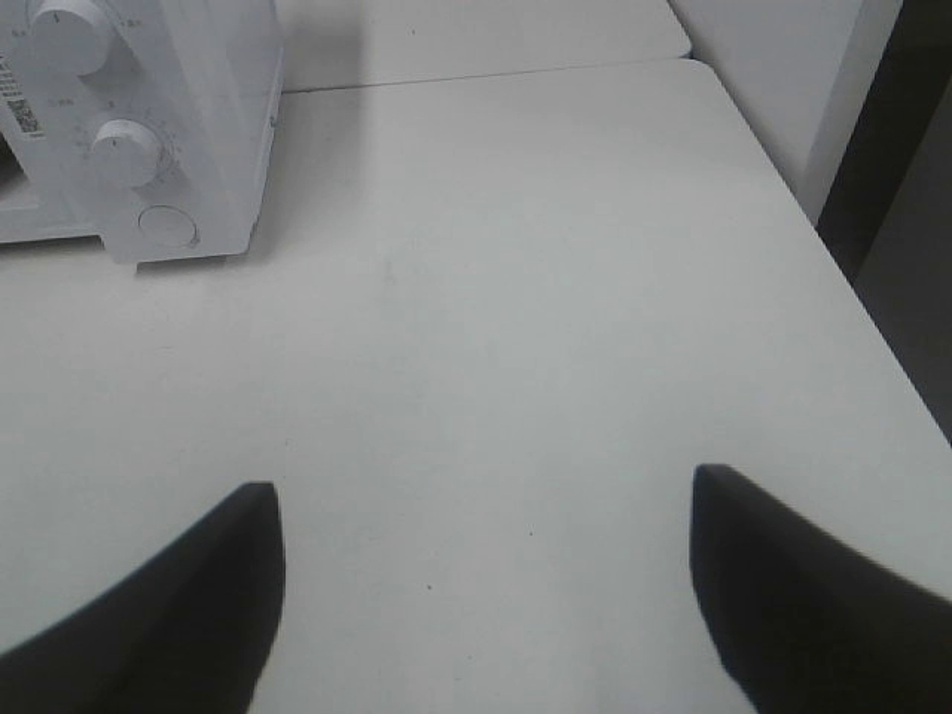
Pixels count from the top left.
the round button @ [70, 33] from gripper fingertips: 39.6 centimetres
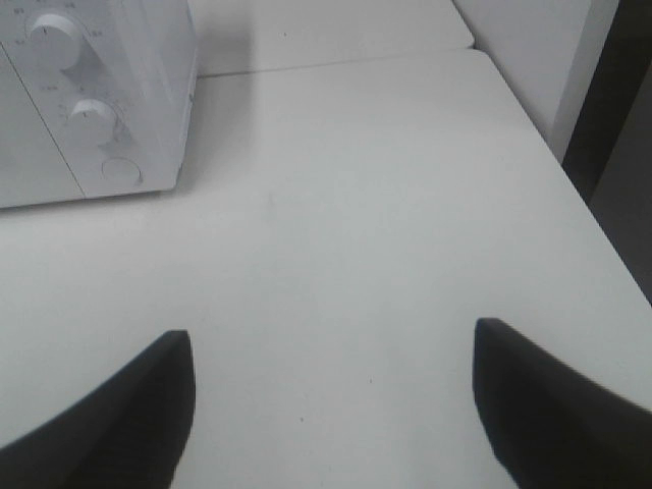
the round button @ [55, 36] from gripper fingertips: 39.4 centimetres
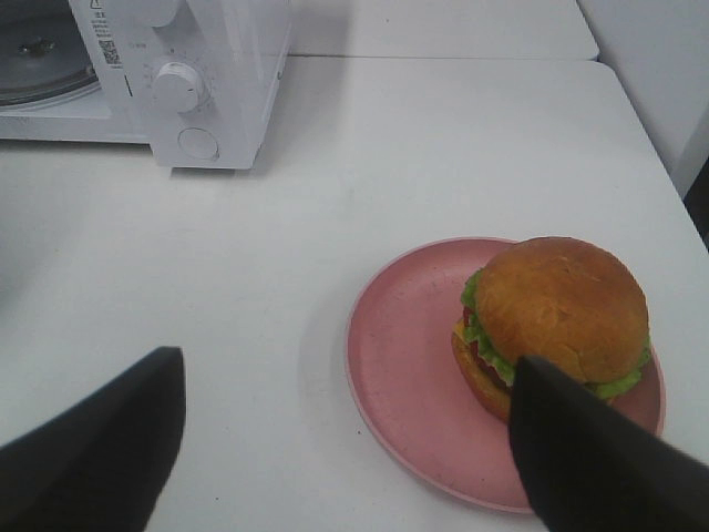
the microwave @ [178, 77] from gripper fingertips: 38.9 centimetres
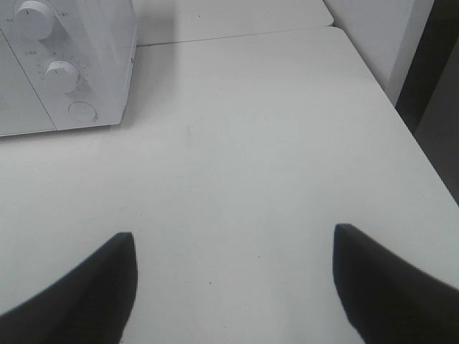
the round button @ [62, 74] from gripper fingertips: 41.3 centimetres
